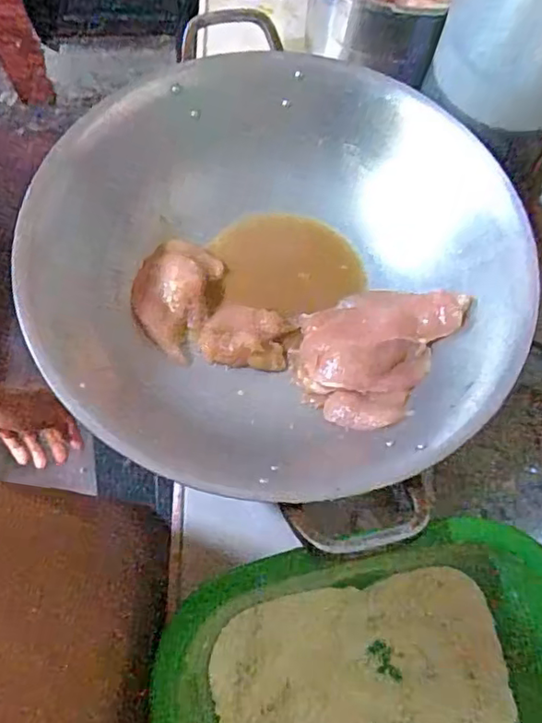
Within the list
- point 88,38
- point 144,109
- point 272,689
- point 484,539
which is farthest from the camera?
point 88,38

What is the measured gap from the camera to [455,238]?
1.821 feet

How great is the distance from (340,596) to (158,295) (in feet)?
1.071

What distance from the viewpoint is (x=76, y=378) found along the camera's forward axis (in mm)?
452

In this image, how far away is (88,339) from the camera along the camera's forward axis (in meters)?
0.494

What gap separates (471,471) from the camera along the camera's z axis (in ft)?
1.785

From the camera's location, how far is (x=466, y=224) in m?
0.546

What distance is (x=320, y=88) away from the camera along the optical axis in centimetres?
59.0

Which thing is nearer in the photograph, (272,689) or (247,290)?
(272,689)

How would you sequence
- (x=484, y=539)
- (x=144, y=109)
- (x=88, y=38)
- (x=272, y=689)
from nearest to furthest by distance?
1. (x=484, y=539)
2. (x=272, y=689)
3. (x=144, y=109)
4. (x=88, y=38)

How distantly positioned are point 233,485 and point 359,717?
0.231 meters

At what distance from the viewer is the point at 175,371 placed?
0.540m

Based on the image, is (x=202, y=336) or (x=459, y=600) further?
(x=202, y=336)

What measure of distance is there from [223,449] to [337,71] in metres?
0.390

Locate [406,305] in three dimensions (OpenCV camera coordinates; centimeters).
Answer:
(13.1, -5.4, 56.3)

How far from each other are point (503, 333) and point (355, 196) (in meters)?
0.222

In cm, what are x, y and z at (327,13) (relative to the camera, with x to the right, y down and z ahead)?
(7.2, -44.5, 74.1)

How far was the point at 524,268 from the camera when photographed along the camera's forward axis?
0.500 meters

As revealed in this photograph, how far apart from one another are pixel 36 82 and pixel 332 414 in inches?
62.57

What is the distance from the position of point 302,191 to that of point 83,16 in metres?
1.166

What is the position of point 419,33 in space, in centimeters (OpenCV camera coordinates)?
(15.0, -33.0, 58.4)

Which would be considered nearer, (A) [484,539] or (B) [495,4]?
(A) [484,539]

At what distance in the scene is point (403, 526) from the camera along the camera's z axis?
397mm
